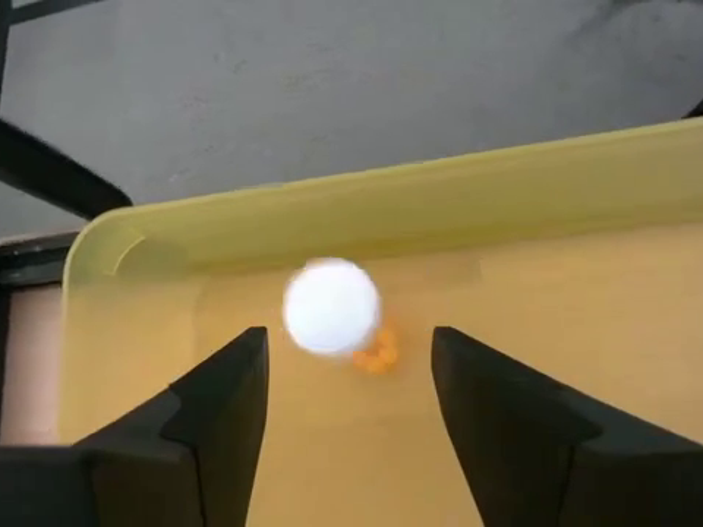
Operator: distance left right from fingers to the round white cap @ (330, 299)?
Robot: left: 0.5 centimeters
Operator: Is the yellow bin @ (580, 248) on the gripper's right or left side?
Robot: right
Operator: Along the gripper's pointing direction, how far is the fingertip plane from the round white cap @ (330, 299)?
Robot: about 1.7 centimeters
